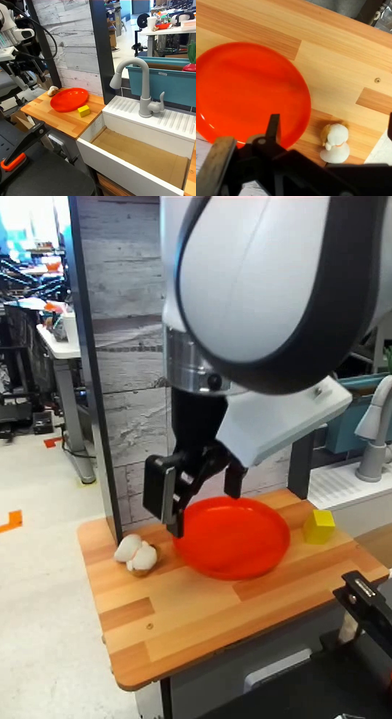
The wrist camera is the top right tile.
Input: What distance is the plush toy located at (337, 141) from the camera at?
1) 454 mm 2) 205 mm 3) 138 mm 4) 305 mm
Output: 4
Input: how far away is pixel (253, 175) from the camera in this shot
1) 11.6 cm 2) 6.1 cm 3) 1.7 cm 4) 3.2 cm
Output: 1
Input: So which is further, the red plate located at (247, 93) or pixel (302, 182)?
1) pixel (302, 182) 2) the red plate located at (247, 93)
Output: 2
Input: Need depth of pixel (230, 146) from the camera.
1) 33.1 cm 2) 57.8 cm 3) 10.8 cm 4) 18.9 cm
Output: 3
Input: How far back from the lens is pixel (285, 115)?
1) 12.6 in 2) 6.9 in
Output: 1
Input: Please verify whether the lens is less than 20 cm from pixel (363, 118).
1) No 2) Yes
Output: 1
